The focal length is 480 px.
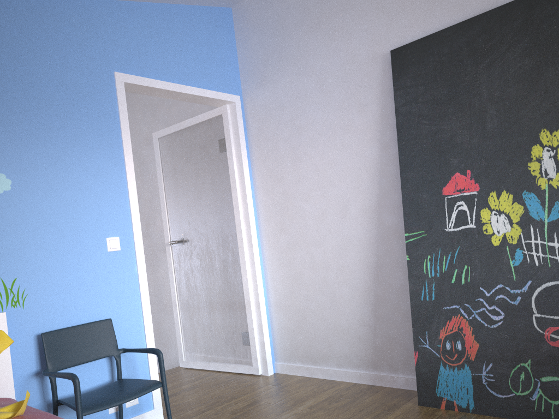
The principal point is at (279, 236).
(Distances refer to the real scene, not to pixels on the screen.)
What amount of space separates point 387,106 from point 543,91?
2.87ft

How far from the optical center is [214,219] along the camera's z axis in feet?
12.6

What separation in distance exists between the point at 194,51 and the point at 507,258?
2459 millimetres

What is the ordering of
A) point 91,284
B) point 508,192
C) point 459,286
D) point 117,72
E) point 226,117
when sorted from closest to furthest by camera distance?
point 508,192
point 459,286
point 91,284
point 117,72
point 226,117

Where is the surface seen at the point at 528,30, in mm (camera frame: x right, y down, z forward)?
(1190, -981, 2309)

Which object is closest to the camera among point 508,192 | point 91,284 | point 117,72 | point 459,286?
point 508,192

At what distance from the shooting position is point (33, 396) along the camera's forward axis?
2420 mm

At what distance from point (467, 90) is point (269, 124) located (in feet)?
4.84

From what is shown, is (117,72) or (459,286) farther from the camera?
(117,72)

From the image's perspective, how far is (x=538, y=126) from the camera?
89.3 inches

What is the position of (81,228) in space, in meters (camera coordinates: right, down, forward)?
(-1.10, -0.04, 2.68)

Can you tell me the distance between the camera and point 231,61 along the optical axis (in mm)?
3672

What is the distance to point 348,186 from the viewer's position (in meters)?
3.12

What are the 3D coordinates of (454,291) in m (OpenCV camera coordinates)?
(0.91, 0.29, 2.52)

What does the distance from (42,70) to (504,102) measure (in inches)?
95.1

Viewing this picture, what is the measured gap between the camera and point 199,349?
4.06 metres

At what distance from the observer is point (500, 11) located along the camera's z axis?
94.5 inches

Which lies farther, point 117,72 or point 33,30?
point 117,72

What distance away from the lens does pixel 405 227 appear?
2722 millimetres

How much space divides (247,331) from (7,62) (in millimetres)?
2333

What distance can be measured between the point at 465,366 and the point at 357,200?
3.85 feet

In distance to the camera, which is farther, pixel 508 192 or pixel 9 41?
pixel 9 41

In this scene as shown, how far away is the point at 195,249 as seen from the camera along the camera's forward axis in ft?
13.2
